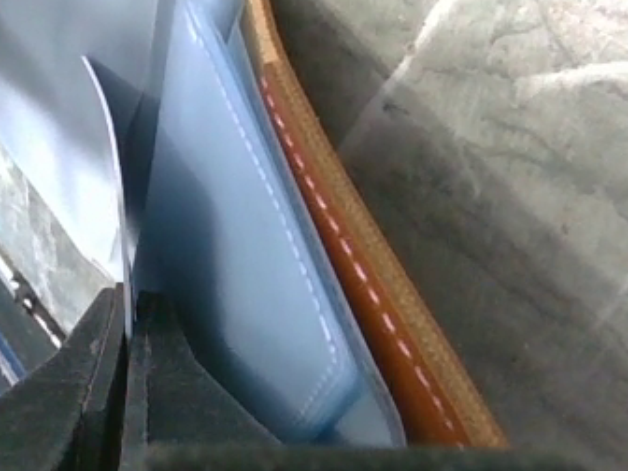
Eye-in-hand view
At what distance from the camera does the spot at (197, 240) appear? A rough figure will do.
Roughly 5 inches.
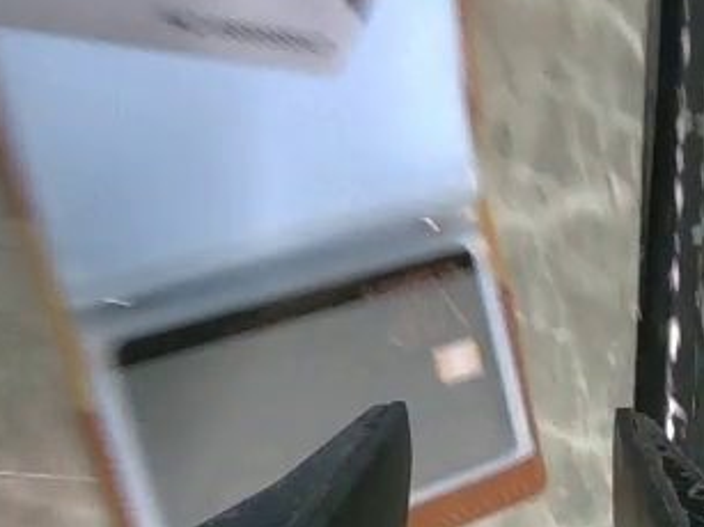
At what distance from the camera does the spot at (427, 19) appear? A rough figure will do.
Roughly 9 inches.
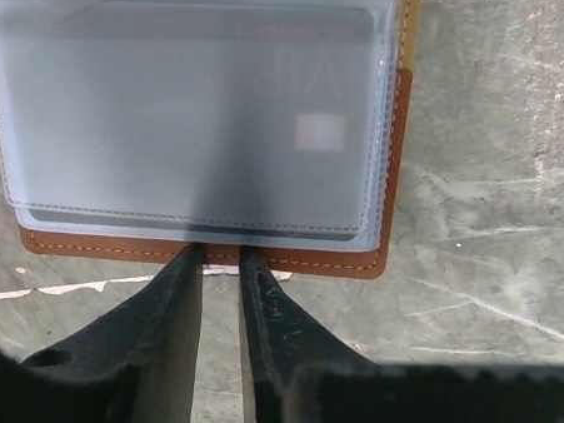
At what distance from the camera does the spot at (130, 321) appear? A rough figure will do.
Roughly 4 inches.
